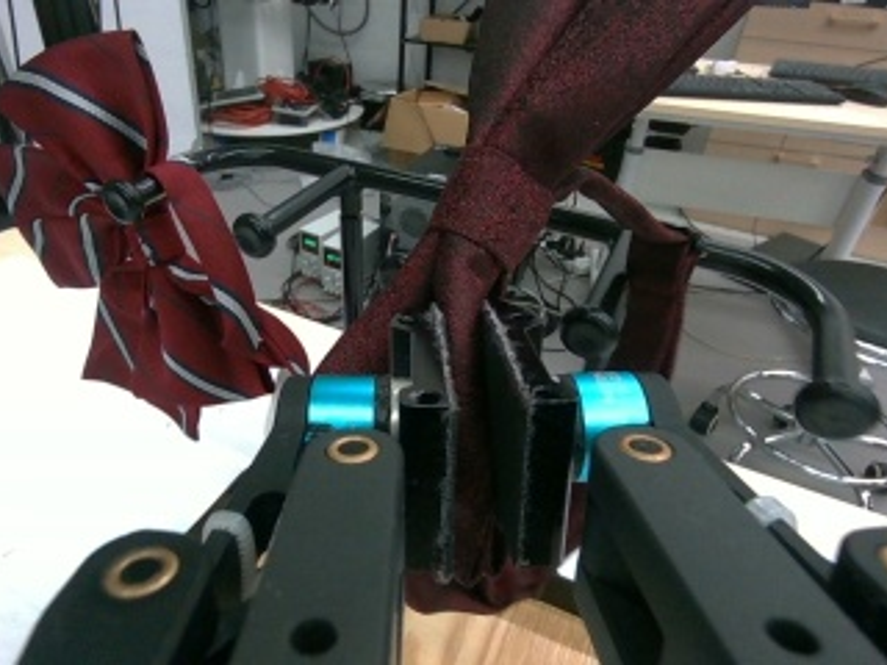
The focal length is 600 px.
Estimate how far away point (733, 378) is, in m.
1.501
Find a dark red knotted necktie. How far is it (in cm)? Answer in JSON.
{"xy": [189, 344], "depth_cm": 21.0}
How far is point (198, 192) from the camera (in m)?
0.186
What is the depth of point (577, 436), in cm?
7.7
